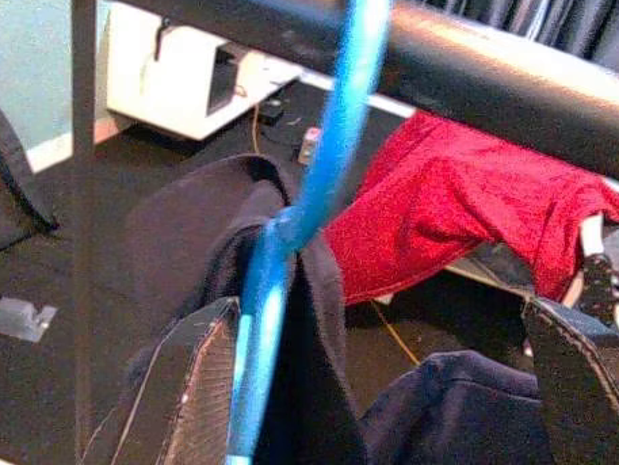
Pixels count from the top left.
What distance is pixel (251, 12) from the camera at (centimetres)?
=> Approximately 10.0 centimetres.
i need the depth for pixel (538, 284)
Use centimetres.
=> Approximately 121.7 centimetres.
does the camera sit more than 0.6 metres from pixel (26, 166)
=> Yes.
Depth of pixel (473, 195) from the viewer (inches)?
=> Approximately 49.5 inches.
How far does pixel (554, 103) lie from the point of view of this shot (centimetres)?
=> Approximately 9.7 centimetres.
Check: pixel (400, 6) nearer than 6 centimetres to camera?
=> No.
